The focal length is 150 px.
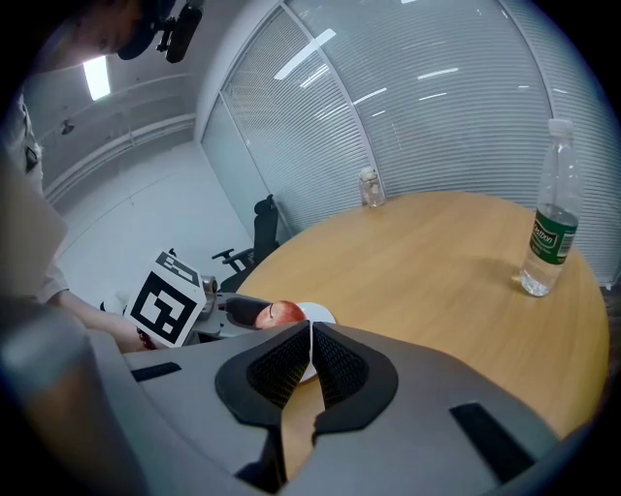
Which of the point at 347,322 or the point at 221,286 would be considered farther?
the point at 221,286

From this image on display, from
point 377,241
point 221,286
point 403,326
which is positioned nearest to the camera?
point 403,326

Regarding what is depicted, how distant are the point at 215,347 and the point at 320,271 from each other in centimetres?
32.3

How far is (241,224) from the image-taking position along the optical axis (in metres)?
2.21

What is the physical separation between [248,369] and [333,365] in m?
0.05

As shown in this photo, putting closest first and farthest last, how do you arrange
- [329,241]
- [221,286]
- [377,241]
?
1. [377,241]
2. [329,241]
3. [221,286]

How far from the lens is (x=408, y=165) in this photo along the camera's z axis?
2.073 ft

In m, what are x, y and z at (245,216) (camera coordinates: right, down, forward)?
(-0.971, -0.462, 2.003)

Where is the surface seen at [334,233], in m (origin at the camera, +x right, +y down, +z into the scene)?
(0.087, -0.055, 0.559)

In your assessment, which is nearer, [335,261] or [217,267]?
[335,261]

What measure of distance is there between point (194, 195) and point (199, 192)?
3.34 inches

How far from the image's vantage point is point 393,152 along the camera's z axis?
25.26 inches

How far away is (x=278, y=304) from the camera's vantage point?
0.21 m

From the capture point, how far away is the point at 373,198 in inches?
24.61

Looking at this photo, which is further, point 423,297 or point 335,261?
point 335,261

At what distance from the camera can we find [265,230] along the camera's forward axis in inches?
52.50

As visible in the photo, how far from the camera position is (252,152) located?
1.23 meters

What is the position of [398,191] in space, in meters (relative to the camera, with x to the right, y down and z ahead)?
(0.497, -0.328, 0.742)

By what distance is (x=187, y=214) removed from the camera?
1.74 meters

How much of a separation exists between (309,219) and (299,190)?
271 millimetres

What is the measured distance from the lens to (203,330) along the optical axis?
0.393 feet

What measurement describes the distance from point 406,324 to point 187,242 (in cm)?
251.0

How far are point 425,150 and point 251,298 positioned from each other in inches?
36.68
